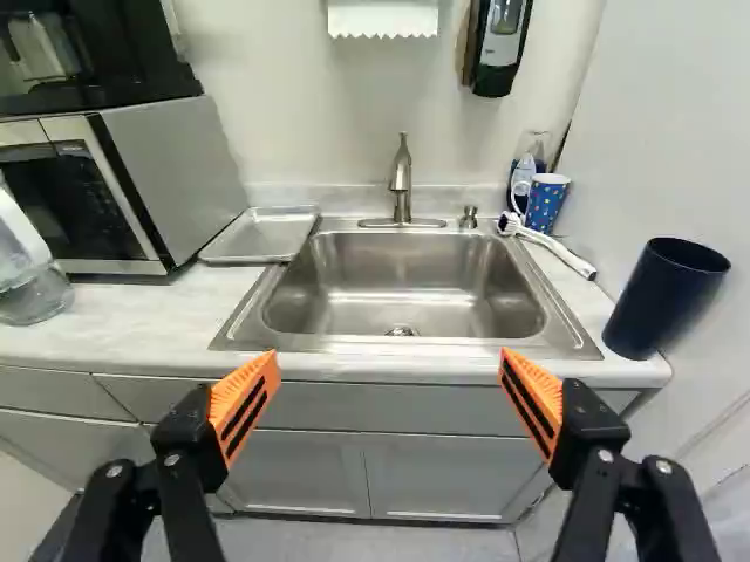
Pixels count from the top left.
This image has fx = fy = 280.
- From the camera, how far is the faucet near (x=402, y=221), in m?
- Approximately 0.798 m
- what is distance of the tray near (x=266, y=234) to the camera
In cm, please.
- Approximately 77.1 cm
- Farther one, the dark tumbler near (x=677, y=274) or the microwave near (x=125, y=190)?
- The microwave
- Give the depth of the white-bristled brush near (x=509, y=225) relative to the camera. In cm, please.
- Approximately 73.0 cm
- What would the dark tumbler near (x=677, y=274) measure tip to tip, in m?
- Approximately 0.178 m
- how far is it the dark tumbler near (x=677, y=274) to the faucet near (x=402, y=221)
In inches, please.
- Approximately 23.1 in
